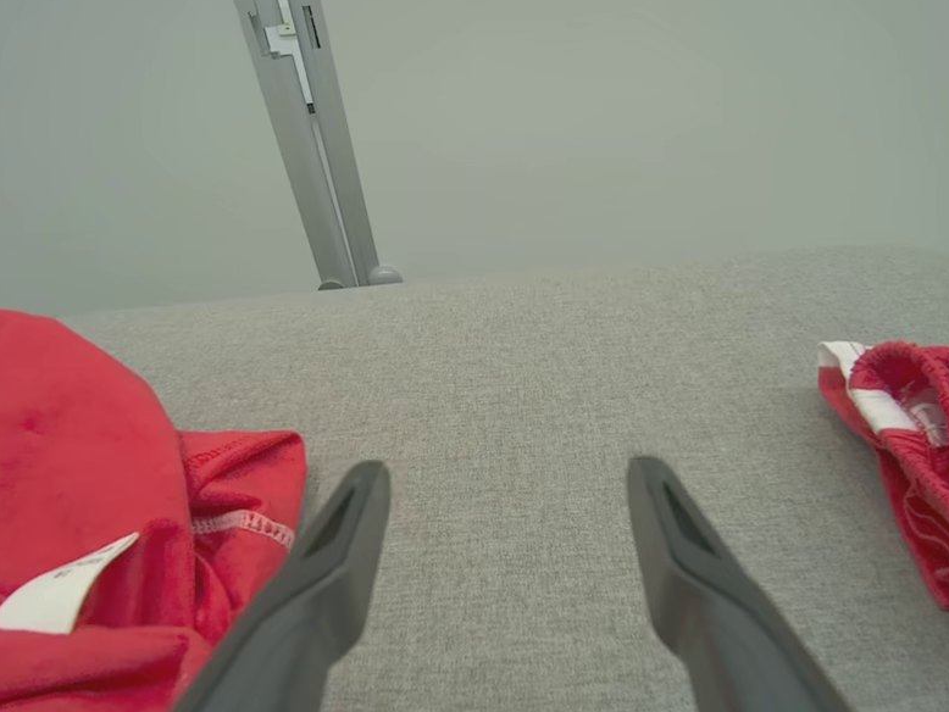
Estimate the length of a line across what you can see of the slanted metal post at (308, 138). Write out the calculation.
Actual size ≈ 7.4 cm
Edge pixels: (279, 147), (348, 127)
Size in the image = √((348 − 279)² + (147 − 127)²) = 72 px
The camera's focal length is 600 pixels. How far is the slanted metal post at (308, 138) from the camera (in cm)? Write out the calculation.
Depth = focal length × actual size / size in the image = 600 × 7.4 / 72 = 61.7 cm
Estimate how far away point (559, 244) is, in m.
0.688
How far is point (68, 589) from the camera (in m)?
0.150
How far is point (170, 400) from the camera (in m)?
0.295
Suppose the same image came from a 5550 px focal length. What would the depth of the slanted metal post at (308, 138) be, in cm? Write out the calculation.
Depth = focal length × actual size / size in the image = 5550 × 7.4 / 72 = 570.4 cm
